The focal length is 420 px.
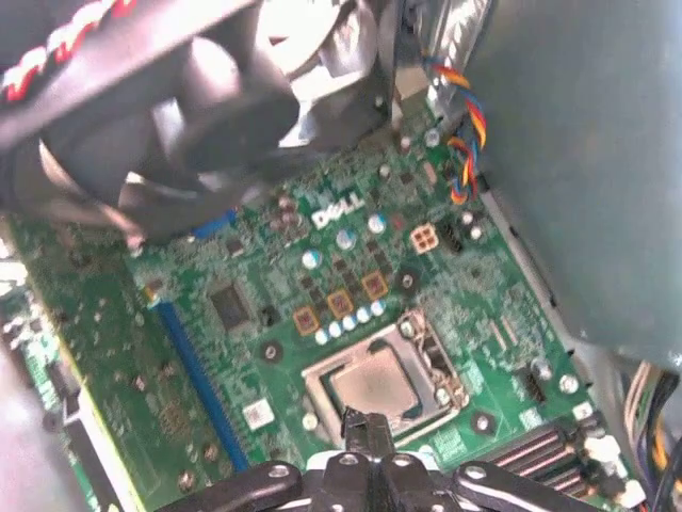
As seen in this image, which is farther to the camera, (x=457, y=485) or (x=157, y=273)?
(x=157, y=273)

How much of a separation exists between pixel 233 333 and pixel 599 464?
17.7 centimetres

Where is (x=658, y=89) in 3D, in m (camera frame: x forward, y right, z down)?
(0.088, 0.067, -0.036)

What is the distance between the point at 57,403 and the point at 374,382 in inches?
6.46

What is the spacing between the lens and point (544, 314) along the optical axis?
200 millimetres

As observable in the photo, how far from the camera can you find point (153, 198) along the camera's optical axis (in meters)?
0.14

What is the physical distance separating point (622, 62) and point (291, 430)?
192 mm

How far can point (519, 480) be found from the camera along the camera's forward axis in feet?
0.29

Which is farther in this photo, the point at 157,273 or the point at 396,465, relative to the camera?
the point at 157,273

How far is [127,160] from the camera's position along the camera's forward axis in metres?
0.11

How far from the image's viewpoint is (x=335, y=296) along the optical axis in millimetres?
200

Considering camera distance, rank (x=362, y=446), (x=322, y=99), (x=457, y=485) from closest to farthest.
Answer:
(x=457, y=485) < (x=362, y=446) < (x=322, y=99)

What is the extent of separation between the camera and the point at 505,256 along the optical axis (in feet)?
0.66

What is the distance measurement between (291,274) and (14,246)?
0.364ft

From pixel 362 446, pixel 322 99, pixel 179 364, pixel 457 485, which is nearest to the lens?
pixel 457 485

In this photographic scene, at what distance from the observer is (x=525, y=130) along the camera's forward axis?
0.15 meters

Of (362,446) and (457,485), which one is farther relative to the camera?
(362,446)

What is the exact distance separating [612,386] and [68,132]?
0.24 metres

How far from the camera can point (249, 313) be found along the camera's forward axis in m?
0.21

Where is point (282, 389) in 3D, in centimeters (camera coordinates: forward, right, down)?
(20.8, -2.9, 6.4)

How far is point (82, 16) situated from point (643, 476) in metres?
0.25

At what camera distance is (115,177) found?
0.368ft

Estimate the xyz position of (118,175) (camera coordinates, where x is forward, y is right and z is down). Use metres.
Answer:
(0.112, -0.060, -0.023)
